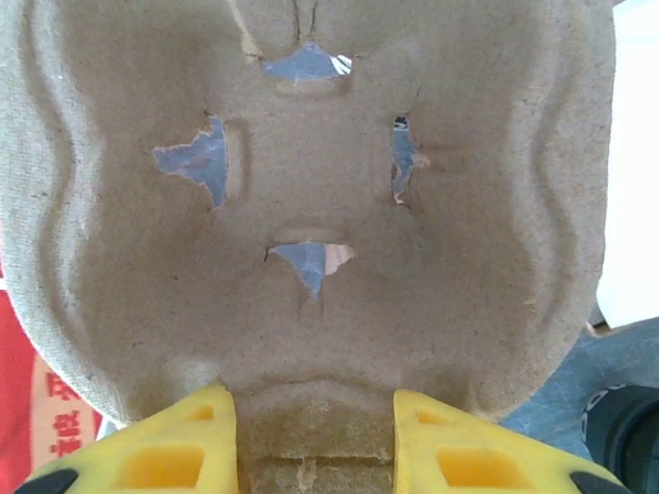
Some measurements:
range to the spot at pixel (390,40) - 111 millimeters
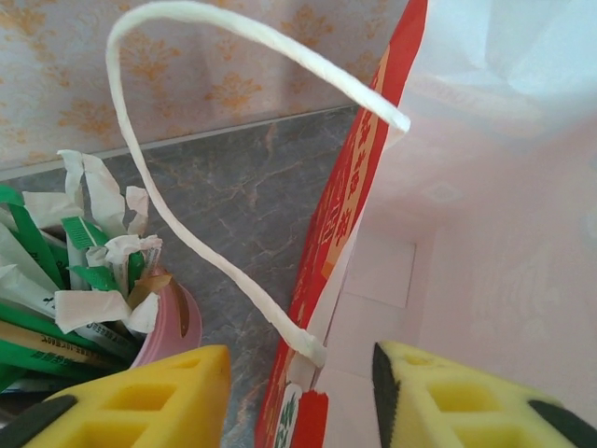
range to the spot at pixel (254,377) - 326 millimeters
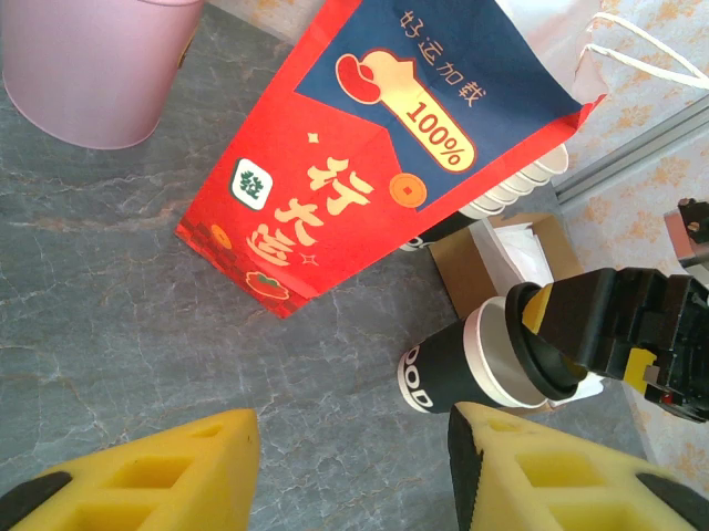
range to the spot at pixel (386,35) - 180 millimeters
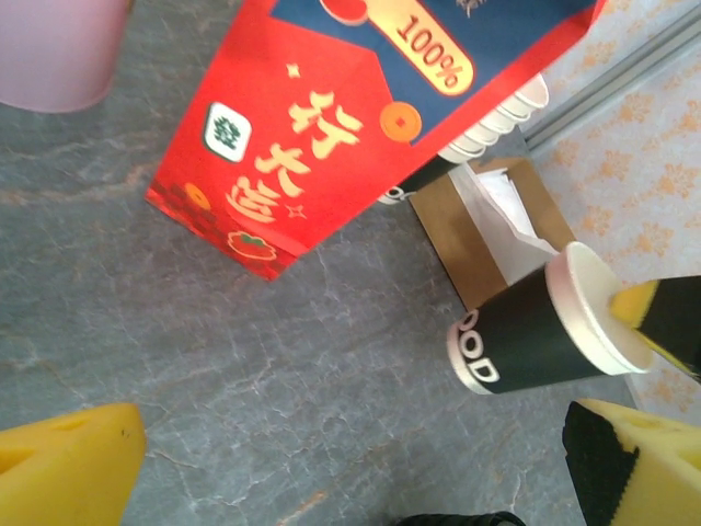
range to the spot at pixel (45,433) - 77 millimeters
